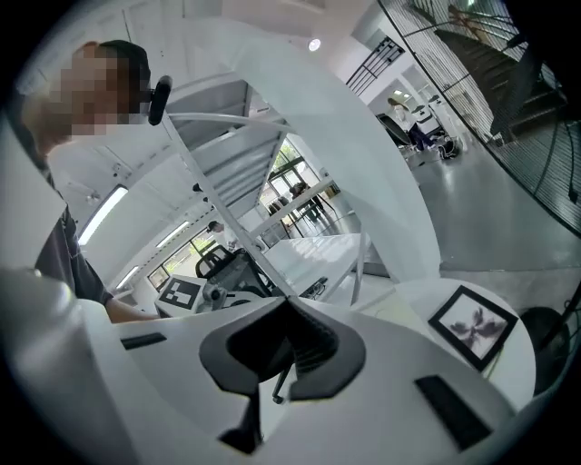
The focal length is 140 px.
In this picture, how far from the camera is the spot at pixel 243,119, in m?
about 0.494 meters
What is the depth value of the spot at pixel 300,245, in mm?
about 1427 millimeters
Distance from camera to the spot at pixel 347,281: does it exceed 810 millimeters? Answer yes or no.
yes
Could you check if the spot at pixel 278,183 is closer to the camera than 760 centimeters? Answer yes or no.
yes
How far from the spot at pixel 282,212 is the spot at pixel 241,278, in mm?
about 746 millimeters
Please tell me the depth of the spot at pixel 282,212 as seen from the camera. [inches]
about 20.7 inches
